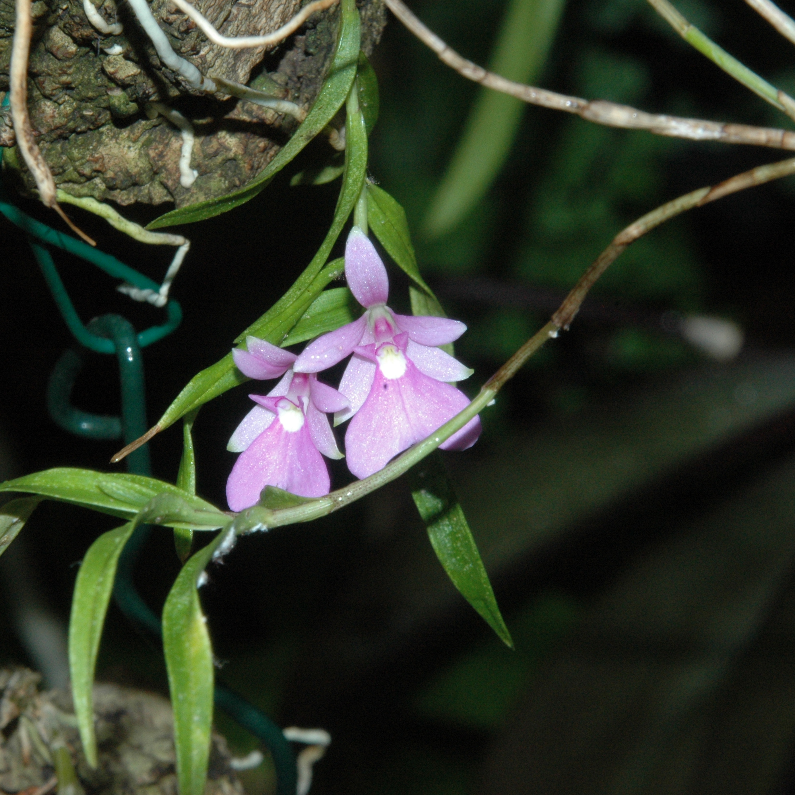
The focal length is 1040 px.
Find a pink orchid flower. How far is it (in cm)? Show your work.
Location: (389, 369)
Endpoints: (353, 228), (410, 444)
Size in the image = sqrt((410 - 353)^2 + (444 - 228)^2) = 223 px
Real size ≈ 3.1 cm
Distance = focal length * real size / size in the image = 1040 * 3.1 / 223 = 14.5 cm
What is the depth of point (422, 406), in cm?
14.5
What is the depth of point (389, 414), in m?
0.14
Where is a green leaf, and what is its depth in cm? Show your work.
Location: (304, 282)
Endpoints: (168, 426), (358, 20)
Size in the image = sqrt((358 - 168)^2 + (426 - 20)^2) = 448 px
Real size ≈ 6.3 cm
Distance = focal length * real size / size in the image = 1040 * 6.3 / 448 = 14.6 cm
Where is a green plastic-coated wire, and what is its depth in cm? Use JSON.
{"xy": [121, 427], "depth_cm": 18.5}
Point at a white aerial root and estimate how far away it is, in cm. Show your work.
Location: (135, 235)
Endpoints: (59, 189), (171, 286)
Size in the image = sqrt((171 - 59)^2 + (286 - 189)^2) = 148 px
Real size ≈ 2.2 cm
Distance = focal length * real size / size in the image = 1040 * 2.2 / 148 = 15.5 cm
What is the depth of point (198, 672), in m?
0.13
